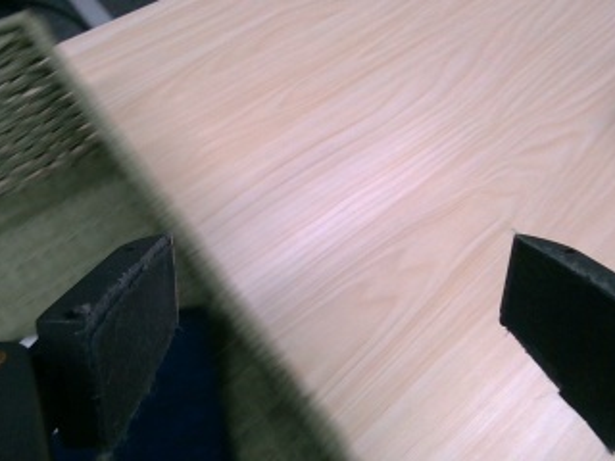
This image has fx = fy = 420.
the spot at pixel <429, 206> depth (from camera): 13 inches.
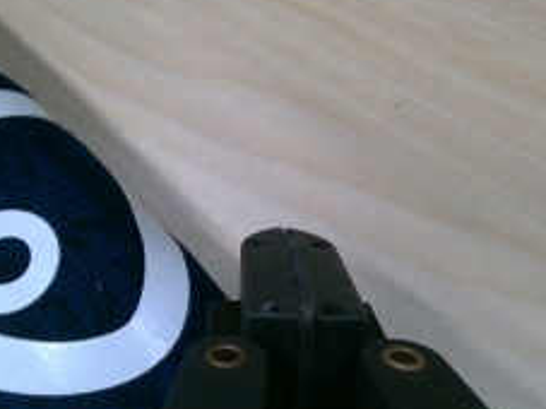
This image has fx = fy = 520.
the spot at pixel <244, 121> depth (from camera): 6 inches.
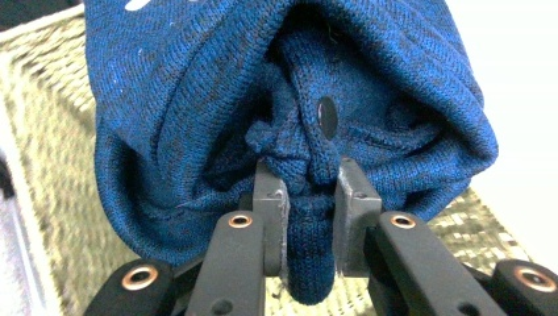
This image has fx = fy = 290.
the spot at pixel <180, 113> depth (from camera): 3 inches.
